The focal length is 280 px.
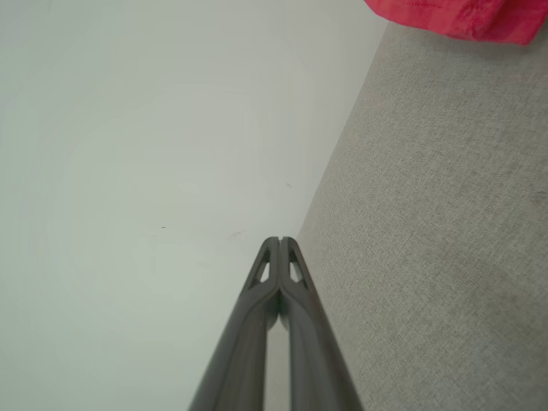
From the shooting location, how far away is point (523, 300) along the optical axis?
0.112 m

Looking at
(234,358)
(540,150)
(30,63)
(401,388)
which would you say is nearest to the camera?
(234,358)

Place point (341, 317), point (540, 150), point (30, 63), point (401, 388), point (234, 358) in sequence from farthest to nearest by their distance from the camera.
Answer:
1. point (30, 63)
2. point (341, 317)
3. point (401, 388)
4. point (540, 150)
5. point (234, 358)

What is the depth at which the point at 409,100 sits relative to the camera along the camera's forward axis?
0.756ft

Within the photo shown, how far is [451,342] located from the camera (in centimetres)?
13.7

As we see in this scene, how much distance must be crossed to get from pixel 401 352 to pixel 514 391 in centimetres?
6.3

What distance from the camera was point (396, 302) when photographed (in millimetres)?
179

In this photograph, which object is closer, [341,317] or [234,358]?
[234,358]

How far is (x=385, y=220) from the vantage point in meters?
0.214

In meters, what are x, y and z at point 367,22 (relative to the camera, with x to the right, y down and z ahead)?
(0.159, -0.310, 0.467)

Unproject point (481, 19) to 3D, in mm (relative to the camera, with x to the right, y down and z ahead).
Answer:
(97, -88, 125)

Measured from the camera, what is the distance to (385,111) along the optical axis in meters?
0.267

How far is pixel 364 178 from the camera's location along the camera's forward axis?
10.41 inches

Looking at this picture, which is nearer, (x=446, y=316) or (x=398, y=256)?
(x=446, y=316)

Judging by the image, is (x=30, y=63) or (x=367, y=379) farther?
(x=30, y=63)

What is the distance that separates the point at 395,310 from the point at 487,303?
0.197 feet

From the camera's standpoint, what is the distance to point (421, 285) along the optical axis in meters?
0.164

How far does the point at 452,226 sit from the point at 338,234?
132 millimetres

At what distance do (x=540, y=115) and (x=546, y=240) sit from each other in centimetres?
5.9

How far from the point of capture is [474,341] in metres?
0.127

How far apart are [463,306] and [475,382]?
33 mm

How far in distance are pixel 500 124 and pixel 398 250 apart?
94 millimetres

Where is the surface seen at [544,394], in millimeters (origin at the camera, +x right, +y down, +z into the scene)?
(101, 71, 97)
